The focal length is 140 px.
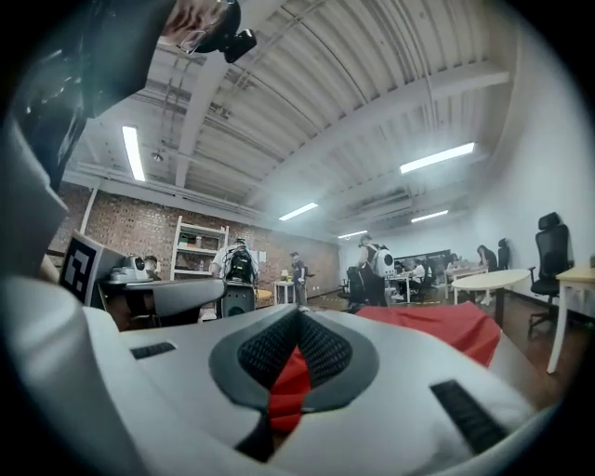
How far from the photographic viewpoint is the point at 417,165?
1490 mm

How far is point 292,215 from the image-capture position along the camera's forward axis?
330.8 centimetres

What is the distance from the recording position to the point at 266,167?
2.59 meters

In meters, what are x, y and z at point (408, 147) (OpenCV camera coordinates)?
(1.934, -1.542, 1.833)

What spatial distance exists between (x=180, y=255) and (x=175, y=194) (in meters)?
1.34

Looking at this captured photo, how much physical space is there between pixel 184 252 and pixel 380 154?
432.3 centimetres

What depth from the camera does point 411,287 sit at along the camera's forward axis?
3.29 meters

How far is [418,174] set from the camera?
2.14m

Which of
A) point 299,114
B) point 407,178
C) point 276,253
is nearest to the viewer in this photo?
point 299,114

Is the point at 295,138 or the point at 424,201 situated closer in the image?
the point at 295,138

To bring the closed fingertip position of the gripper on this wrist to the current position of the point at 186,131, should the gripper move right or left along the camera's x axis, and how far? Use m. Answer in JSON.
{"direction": "left", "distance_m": 1.445}

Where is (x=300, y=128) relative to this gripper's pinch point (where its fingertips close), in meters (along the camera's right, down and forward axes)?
(0.047, -1.609, 1.651)

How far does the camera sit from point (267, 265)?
396.4 centimetres

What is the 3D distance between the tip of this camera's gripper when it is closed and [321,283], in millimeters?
5702

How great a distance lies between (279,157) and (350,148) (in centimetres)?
124.6

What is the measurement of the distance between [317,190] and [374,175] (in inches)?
53.99

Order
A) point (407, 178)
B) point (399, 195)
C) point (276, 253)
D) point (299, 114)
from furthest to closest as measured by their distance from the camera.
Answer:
1. point (276, 253)
2. point (399, 195)
3. point (407, 178)
4. point (299, 114)

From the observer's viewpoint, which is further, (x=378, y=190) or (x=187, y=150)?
(x=378, y=190)

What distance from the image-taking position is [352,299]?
311.9 cm

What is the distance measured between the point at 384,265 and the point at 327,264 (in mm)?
4080

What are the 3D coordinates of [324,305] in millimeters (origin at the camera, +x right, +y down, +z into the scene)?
(773, 2015, 3752)

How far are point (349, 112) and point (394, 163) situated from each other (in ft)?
4.91

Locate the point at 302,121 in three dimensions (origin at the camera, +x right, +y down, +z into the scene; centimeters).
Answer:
(6.4, -158.3, 163.1)

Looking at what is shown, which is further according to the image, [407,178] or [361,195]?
[361,195]

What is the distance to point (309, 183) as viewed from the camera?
3129mm

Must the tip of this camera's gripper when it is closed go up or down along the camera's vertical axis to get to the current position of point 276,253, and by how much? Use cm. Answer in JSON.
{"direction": "down", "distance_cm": 50.0}

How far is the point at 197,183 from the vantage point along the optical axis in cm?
291.6
